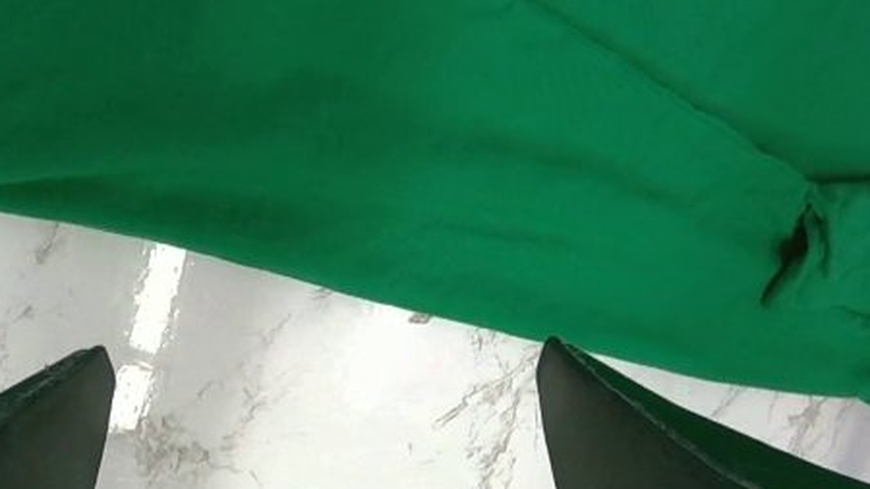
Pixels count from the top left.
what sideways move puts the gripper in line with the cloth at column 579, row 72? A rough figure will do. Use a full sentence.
Compared with the fingertips, the cloth at column 579, row 72 sits off to the side by 10 cm to the right.
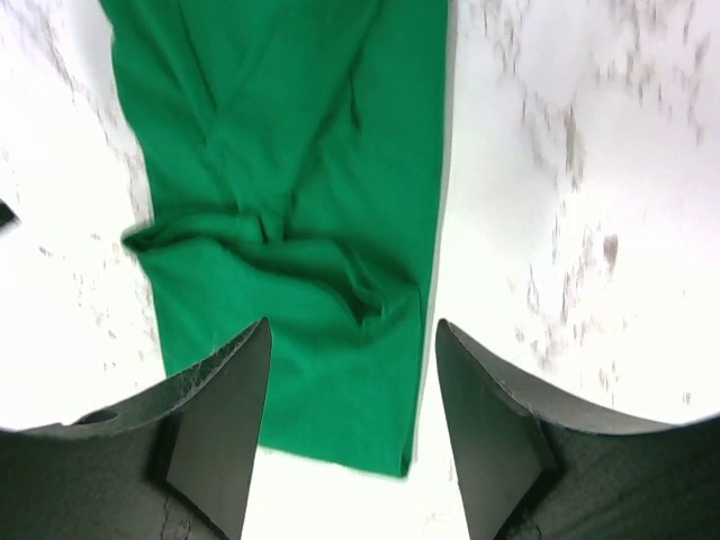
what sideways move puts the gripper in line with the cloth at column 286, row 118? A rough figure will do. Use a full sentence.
Compared with the fingertips, the cloth at column 286, row 118 sits off to the side by 4 cm to the left.
